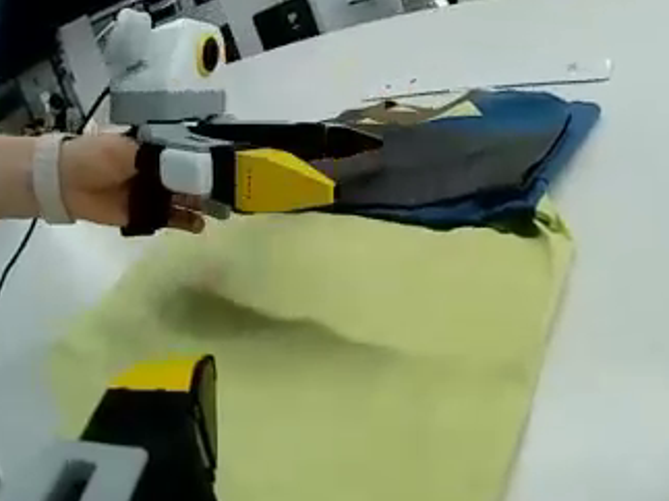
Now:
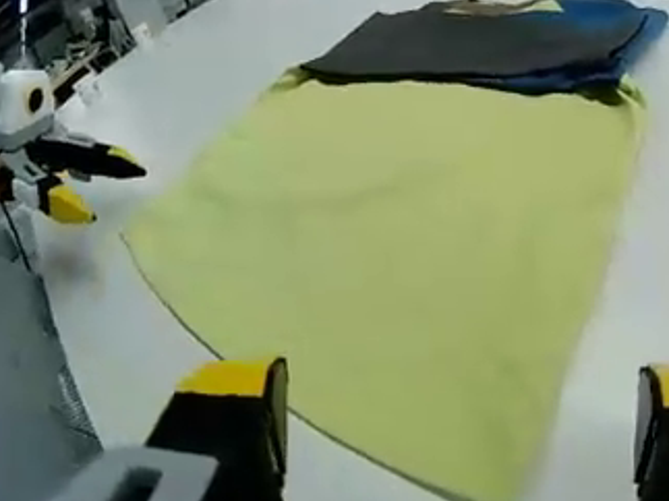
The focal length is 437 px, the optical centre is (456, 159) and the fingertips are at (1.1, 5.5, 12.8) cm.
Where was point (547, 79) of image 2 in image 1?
[457, 210]
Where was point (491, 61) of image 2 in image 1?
[400, 187]
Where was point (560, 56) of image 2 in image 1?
[470, 181]
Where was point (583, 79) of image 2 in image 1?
[495, 209]
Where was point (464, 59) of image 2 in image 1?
[372, 186]
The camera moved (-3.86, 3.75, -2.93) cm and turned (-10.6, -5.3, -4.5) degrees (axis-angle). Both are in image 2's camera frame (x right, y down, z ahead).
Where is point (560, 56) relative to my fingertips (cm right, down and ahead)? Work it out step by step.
Same point in image 1: (470, 181)
Lens distortion: too large to triangulate
Depth by eye ≈ 29.9 cm
Right of the camera ≈ 7.4 cm
Down from the camera ≈ -7.3 cm
Offset = (right, down, depth) − fingertips = (7.4, -7.3, 29.9) − (1.1, 5.5, 12.8) = (6.3, -12.8, 17.1) cm
Between the fingers? no
